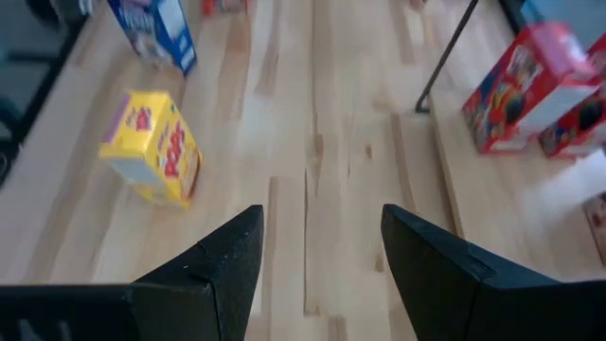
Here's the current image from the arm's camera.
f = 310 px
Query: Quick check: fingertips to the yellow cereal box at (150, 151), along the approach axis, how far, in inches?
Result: Approximately 6.2 inches.
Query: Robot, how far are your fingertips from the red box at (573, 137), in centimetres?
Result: Approximately 35.0 centimetres.
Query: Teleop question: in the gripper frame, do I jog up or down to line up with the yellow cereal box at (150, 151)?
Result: Down.
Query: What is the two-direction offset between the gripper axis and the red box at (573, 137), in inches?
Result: Right 10.8 inches, down 1.1 inches.
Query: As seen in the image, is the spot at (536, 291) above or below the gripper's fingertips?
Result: Below.
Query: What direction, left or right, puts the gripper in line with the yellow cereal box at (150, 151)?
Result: Left.
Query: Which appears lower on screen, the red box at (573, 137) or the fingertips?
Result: The fingertips.
